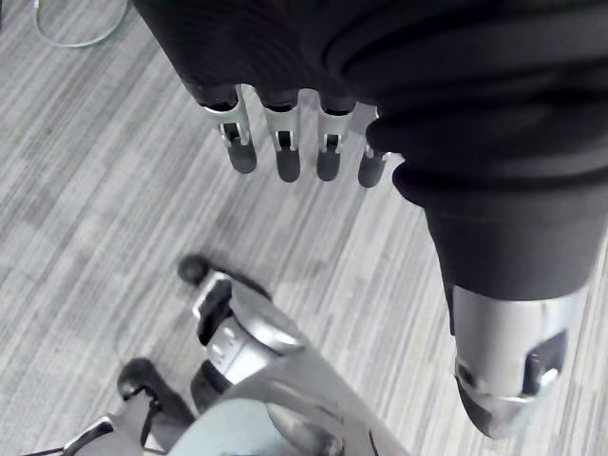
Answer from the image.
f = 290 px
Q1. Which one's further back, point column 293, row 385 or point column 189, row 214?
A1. Point column 189, row 214.

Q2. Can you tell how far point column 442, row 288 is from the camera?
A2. 64.3 centimeters.

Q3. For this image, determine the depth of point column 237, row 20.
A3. 9.0 centimeters.

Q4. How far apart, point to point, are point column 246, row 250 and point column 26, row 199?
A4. 40.0 centimeters.

